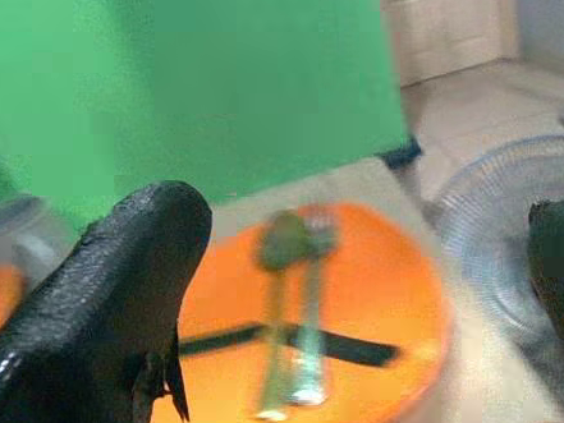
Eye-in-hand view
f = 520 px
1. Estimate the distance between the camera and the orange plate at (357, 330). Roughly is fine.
Looks like 309 millimetres.
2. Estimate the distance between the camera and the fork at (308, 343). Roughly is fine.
Looks like 312 millimetres.
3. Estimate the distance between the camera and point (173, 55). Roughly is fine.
Looks like 470 millimetres.
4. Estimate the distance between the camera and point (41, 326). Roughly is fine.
Looks like 61 millimetres.
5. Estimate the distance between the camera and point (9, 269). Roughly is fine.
Looks like 393 millimetres.
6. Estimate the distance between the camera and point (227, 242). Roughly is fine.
Looks like 440 millimetres.
